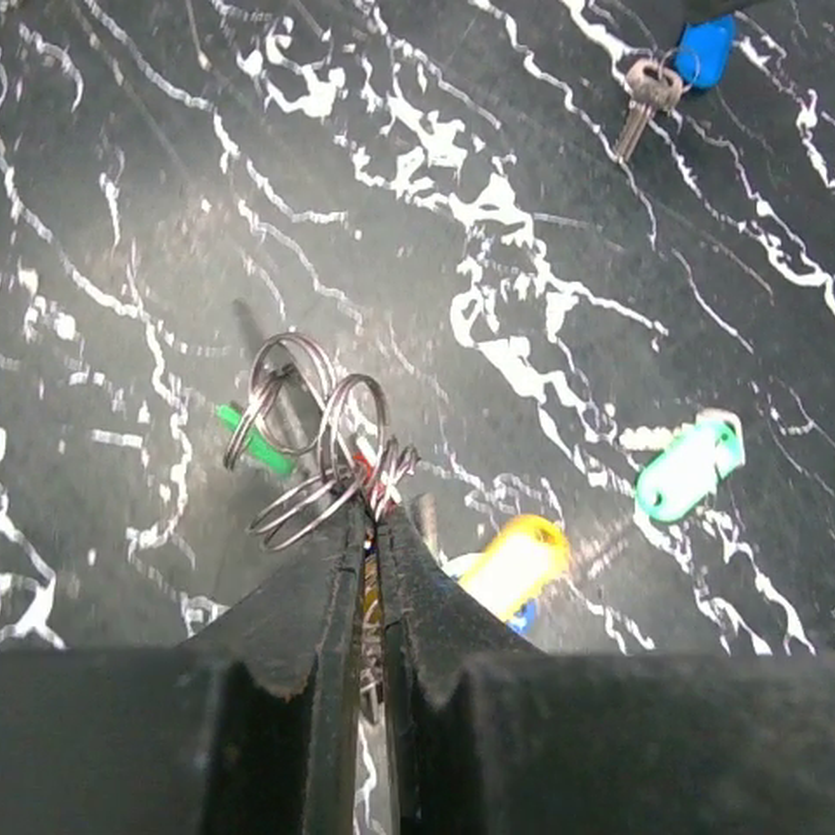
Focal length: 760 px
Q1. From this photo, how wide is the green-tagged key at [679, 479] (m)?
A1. 0.024 m

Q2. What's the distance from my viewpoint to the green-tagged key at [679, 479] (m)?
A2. 0.290 m

